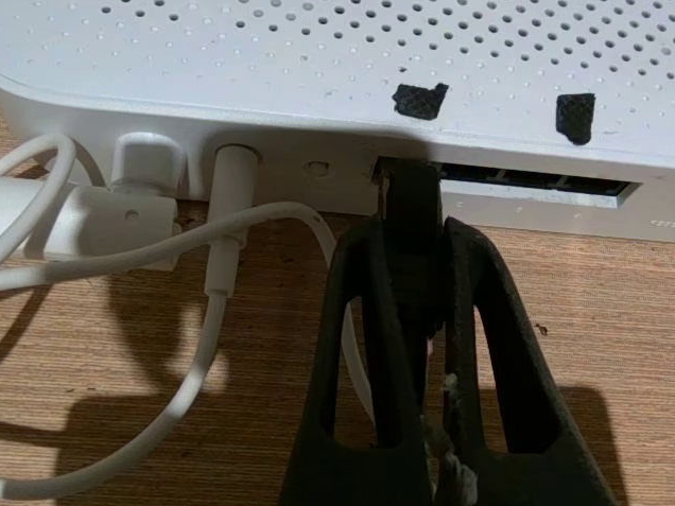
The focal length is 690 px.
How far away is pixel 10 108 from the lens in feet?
0.415

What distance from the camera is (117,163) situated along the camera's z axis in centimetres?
12.9

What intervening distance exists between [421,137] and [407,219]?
0.85 inches

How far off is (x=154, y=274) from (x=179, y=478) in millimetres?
42

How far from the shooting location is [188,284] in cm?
14.6

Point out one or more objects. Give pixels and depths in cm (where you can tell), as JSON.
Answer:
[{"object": "router", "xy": [438, 7], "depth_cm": 13.6}, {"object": "ethernet cable", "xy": [410, 187]}]

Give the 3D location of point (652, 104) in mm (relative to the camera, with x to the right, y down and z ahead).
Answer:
(61, -29, 133)

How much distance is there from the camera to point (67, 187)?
125 millimetres

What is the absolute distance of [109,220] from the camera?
12.2 centimetres

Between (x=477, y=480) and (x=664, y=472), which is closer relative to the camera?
(x=477, y=480)

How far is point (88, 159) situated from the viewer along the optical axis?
0.450 ft

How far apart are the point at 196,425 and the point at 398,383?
5.9 centimetres

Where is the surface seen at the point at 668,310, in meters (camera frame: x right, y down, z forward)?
(0.076, 0.013, 0.156)

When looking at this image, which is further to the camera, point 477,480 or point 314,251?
point 314,251

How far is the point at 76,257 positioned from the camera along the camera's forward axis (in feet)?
0.398

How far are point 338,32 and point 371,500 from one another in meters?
0.089

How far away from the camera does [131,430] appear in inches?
5.23
